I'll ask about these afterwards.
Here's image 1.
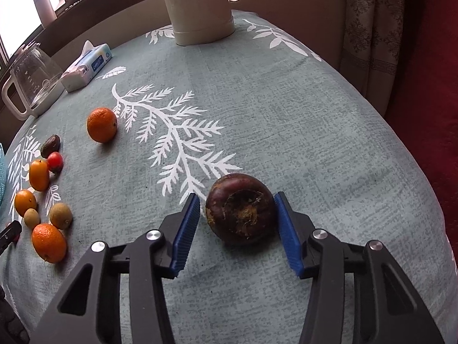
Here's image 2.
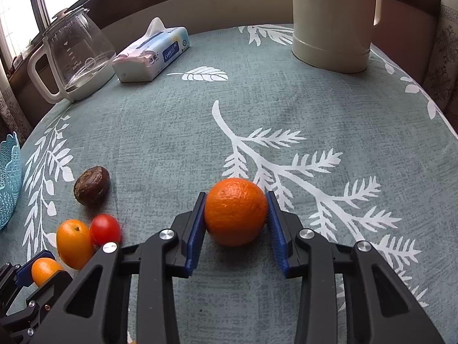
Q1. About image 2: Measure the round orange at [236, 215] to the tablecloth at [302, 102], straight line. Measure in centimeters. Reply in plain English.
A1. I'd say 13.6cm.

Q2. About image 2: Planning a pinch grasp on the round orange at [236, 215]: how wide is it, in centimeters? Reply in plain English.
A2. About 3.3cm across.

